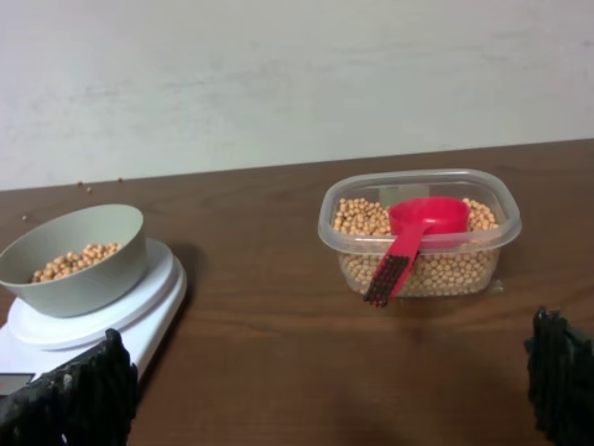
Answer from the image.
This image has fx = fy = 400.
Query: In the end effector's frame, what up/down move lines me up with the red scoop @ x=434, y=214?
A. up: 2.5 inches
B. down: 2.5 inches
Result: B. down: 2.5 inches
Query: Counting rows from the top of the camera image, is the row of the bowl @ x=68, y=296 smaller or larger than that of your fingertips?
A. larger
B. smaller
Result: B. smaller
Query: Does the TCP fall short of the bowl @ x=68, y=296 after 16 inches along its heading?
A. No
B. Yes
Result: A. No
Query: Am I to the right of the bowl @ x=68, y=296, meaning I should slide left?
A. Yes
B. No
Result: A. Yes
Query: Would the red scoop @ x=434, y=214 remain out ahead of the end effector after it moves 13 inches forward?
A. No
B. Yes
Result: A. No
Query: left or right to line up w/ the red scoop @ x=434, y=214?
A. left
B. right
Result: B. right
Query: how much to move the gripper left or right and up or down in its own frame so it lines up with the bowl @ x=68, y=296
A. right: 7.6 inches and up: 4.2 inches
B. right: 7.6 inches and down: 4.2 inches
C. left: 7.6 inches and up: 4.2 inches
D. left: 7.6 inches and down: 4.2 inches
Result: D. left: 7.6 inches and down: 4.2 inches
